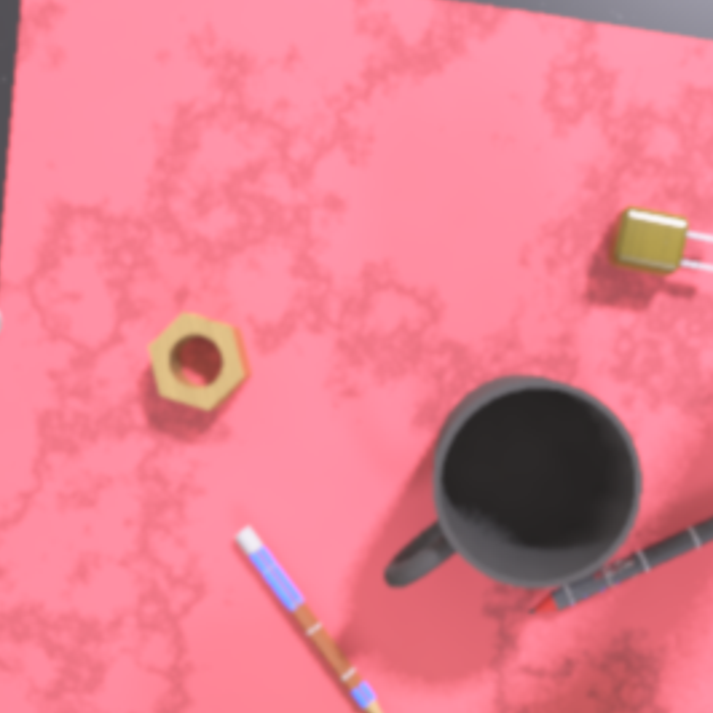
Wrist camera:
The real-world distance between the pen at [679, 542] and the point at [440, 582] is approximately 11 cm.
The depth of the pen at [679, 542] is 44 cm.
distance from the nut at [172, 368] to the charger at [652, 242] is roughly 22 cm
Along the camera's viewing axis, the point at [440, 582] is 46 cm out.
Measured from the camera, the pencil at [309, 623] is 46 cm away.
The nut at [172, 368] is at a depth of 46 cm.
